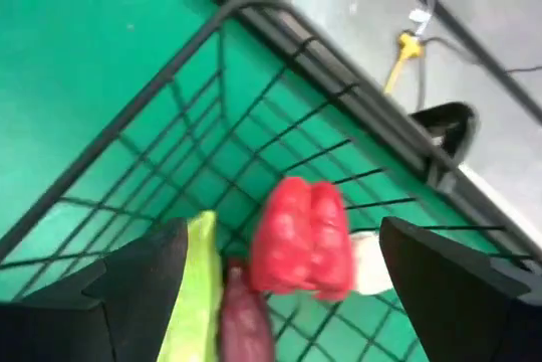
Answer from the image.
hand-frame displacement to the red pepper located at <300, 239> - right by 0.5 in / down by 2.0 in / forward by 3.1 in
